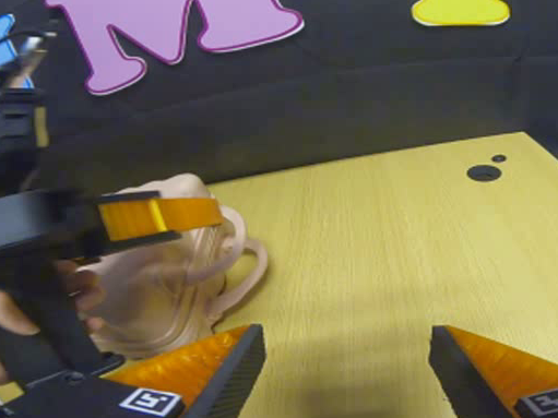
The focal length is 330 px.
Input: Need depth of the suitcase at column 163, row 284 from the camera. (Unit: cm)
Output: 29.3 centimetres
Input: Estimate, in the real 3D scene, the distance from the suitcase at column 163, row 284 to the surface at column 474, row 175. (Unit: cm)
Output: 45.9 centimetres
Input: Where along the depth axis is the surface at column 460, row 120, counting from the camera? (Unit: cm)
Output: 51.6 centimetres
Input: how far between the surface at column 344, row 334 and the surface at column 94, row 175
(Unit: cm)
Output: 63.7 centimetres
